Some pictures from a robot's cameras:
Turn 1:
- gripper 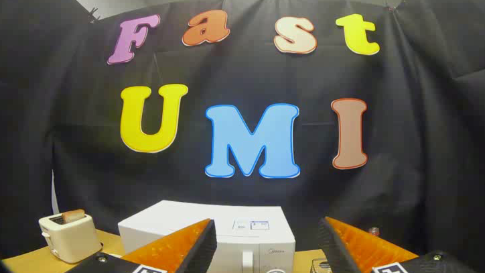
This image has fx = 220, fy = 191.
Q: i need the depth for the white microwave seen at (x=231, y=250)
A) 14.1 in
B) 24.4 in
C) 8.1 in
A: A
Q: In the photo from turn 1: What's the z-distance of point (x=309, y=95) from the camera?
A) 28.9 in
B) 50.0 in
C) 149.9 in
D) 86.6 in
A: A
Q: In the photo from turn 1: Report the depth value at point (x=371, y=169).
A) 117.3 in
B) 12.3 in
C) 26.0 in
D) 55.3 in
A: C
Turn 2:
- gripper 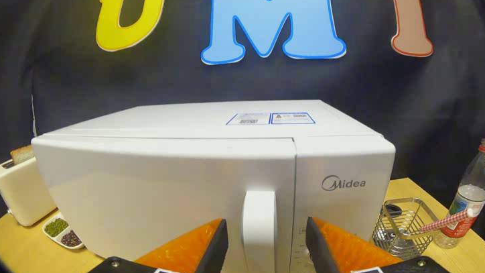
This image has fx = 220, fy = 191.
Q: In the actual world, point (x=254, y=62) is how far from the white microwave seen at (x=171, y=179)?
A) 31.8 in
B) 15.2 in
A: B
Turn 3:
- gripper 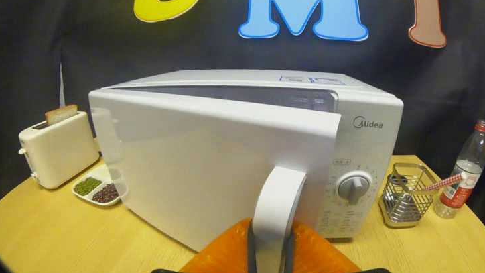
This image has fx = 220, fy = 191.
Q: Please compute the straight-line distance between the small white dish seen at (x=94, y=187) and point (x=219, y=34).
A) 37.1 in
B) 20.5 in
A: B
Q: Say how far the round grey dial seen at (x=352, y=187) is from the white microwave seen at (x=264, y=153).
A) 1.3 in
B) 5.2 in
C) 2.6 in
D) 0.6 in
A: B
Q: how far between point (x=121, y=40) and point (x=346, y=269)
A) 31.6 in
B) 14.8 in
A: A
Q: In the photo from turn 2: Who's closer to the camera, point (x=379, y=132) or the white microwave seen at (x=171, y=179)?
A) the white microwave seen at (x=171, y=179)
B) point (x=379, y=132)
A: A
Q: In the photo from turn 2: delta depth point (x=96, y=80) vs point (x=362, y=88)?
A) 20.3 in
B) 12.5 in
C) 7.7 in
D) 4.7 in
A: D
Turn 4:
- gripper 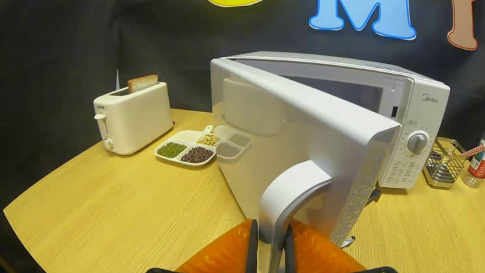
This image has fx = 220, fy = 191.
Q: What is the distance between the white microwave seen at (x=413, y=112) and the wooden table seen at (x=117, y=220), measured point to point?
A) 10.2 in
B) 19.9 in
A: B
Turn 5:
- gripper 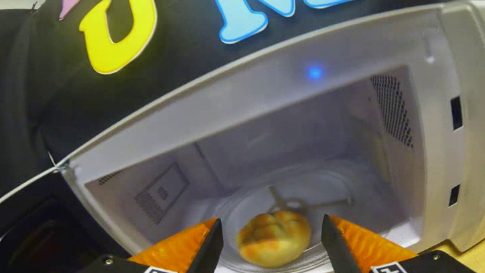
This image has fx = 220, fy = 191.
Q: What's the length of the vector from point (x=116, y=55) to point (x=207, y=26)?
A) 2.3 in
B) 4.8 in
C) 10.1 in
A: C
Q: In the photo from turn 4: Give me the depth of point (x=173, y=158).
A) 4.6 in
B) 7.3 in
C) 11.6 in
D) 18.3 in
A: D
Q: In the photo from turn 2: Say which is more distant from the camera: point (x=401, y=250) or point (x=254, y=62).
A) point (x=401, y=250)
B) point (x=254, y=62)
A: B
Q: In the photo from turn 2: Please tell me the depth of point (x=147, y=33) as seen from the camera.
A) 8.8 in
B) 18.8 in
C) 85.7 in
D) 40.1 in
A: B
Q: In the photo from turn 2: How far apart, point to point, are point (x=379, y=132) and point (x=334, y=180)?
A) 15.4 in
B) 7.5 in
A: A
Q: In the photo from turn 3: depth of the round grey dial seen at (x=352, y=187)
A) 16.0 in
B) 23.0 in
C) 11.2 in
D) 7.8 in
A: D
